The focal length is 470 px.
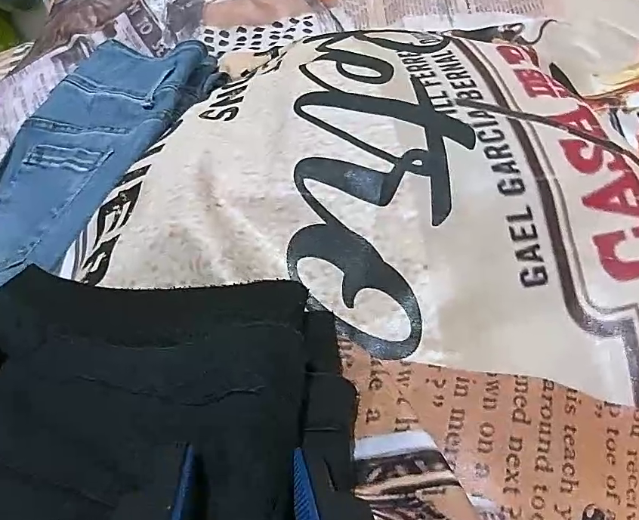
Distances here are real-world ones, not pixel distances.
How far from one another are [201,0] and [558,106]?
0.400 meters

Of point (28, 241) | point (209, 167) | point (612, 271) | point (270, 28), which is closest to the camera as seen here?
point (612, 271)

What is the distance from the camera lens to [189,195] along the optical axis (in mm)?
200

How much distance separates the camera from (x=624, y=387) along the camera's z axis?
0.148 m

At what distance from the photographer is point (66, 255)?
0.246 m

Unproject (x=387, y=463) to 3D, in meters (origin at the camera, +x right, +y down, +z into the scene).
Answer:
(0.021, 0.058, 0.125)

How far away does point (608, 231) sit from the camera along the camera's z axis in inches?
6.87

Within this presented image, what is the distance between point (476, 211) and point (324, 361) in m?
0.092

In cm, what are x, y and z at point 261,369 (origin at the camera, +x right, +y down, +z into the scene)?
(-1.6, 3.0, 12.6)

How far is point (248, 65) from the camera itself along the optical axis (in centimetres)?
40.2

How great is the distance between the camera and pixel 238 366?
0.127 m

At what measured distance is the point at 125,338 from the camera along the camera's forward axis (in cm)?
13.7

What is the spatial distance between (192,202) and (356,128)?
81 mm

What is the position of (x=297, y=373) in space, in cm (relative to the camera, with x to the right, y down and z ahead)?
(-0.6, 3.2, 12.8)

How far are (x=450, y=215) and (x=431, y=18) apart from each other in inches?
10.87

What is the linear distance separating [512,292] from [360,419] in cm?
8.1

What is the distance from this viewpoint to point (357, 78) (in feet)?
0.771

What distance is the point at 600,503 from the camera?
0.123 meters

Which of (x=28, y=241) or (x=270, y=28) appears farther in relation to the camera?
(x=270, y=28)

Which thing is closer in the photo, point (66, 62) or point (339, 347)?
point (339, 347)

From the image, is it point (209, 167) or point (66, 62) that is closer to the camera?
point (209, 167)

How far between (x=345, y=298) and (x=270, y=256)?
0.112ft

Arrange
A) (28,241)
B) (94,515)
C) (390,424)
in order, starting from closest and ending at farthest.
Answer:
1. (94,515)
2. (390,424)
3. (28,241)
